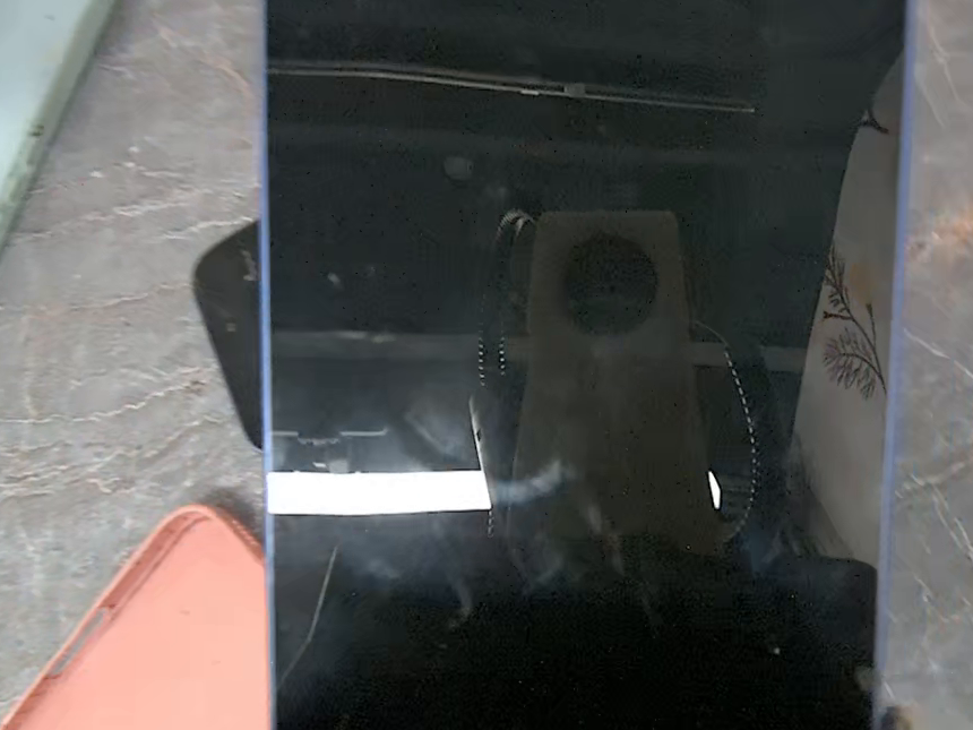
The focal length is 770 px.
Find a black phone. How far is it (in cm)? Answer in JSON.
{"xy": [588, 43], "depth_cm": 8.5}
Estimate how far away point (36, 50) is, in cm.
29.5
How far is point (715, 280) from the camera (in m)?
0.085
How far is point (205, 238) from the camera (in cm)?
26.0
